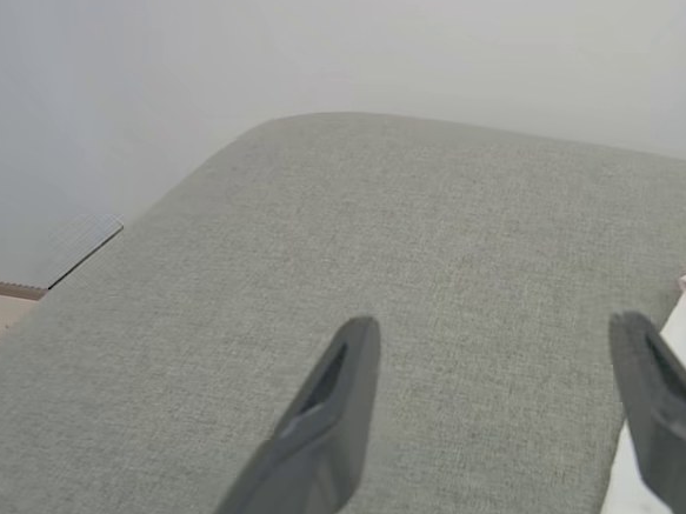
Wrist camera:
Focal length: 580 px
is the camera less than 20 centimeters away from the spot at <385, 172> no
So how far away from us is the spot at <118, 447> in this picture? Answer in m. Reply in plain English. From the lens, the spot at <118, 447> is about 0.247 meters away.
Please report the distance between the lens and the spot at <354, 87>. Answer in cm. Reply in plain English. The depth of the spot at <354, 87> is 65.6 centimeters.
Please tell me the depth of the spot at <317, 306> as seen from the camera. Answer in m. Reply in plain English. Relative to the camera, the spot at <317, 306> sits at a depth of 0.288 meters.
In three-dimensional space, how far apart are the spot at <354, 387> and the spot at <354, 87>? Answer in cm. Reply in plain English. Measured in 3D, the distance from the spot at <354, 387> to the spot at <354, 87> is 60.7 centimeters.
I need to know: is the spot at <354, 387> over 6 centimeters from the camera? yes
